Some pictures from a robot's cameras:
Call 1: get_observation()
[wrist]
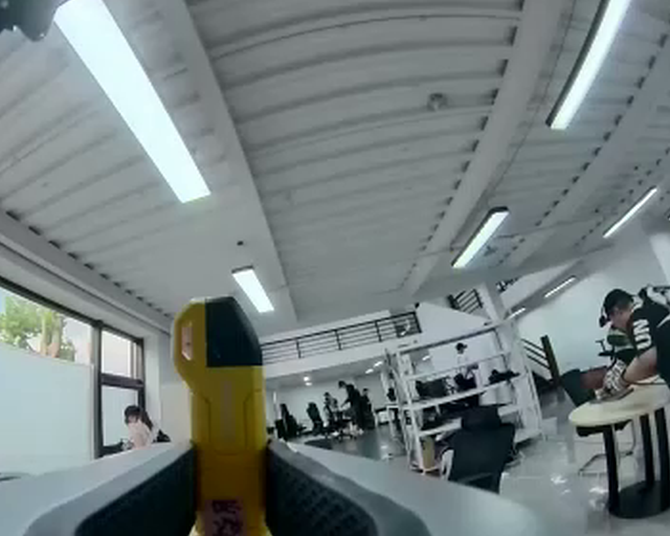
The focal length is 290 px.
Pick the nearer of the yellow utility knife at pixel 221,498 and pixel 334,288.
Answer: The yellow utility knife at pixel 221,498.
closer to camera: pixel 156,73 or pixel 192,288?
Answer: Pixel 156,73.
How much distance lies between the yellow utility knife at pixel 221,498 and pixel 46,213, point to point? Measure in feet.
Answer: 8.7 ft.
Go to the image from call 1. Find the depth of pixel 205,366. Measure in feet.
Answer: 0.3 ft.
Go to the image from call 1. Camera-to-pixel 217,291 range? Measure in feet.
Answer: 11.7 ft.
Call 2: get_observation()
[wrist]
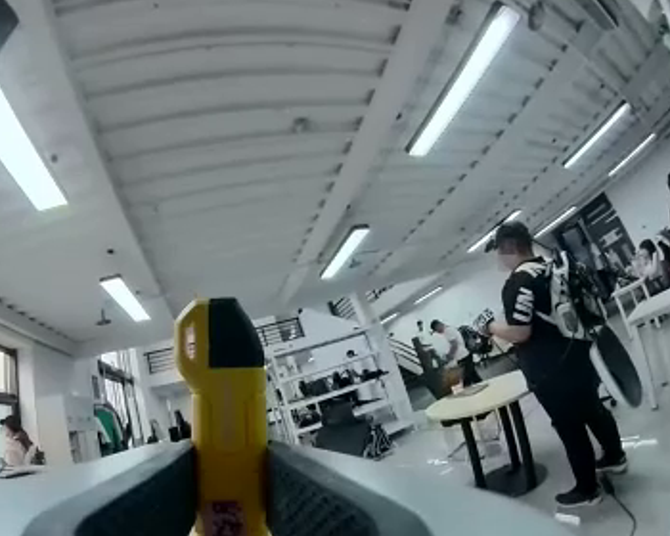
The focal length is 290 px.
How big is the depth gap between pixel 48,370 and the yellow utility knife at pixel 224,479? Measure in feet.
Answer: 8.3 ft.
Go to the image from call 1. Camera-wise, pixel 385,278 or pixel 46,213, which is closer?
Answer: Pixel 46,213.
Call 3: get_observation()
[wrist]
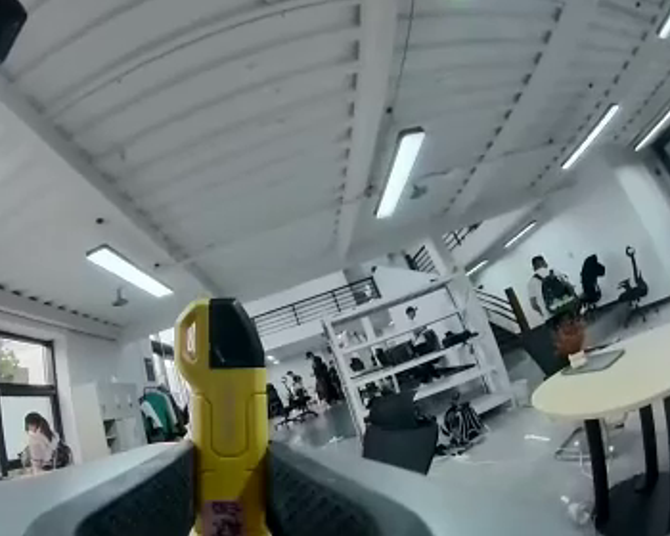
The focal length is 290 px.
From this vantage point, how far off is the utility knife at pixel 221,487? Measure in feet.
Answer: 0.3 ft.
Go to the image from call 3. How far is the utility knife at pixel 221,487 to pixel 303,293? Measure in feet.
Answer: 18.7 ft.
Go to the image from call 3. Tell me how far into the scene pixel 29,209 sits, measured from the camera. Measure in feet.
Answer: 4.5 ft.
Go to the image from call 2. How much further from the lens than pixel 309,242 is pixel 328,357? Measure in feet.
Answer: 4.5 ft.
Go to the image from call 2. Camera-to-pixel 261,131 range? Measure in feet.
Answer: 6.5 ft.
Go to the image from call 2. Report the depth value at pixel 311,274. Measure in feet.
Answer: 15.0 ft.
